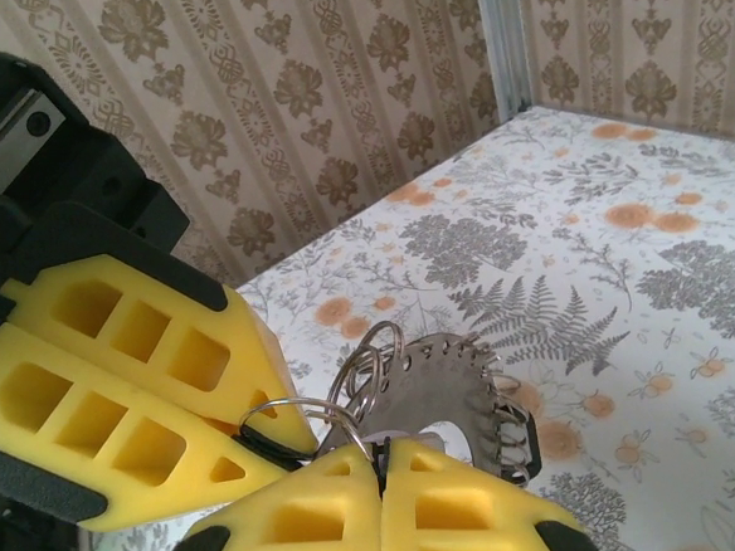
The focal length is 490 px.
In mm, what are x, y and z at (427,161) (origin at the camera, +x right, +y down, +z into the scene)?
(94, -178, 769)

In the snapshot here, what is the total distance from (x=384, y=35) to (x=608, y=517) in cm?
60.6

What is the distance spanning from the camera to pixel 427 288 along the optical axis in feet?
1.60

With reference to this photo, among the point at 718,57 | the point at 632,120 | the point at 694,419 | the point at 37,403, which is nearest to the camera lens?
the point at 37,403

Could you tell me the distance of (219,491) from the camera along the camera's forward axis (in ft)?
0.31

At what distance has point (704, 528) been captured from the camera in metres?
0.26

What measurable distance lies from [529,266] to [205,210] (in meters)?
0.41

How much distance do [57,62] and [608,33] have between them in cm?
63.0

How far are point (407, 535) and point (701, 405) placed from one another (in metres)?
0.33

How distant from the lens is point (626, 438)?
30.9 cm

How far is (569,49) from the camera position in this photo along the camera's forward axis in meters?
0.67

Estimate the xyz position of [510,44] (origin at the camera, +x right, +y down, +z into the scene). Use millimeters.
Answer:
(213, -345, 729)

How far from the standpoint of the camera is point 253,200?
2.160 feet

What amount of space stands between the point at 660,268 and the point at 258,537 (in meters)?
0.43

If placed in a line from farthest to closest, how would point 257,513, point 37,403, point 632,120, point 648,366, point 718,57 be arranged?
point 632,120
point 718,57
point 648,366
point 37,403
point 257,513

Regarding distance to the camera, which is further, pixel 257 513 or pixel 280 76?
pixel 280 76

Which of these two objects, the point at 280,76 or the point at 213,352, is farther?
the point at 280,76

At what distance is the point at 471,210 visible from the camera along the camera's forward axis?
567 mm

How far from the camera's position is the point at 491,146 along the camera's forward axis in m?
0.67

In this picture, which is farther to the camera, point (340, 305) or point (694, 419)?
point (340, 305)

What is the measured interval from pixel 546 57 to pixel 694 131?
0.794ft

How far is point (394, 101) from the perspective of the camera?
2.299ft

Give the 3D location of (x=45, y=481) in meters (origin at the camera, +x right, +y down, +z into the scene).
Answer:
(-0.057, 0.036, 0.087)
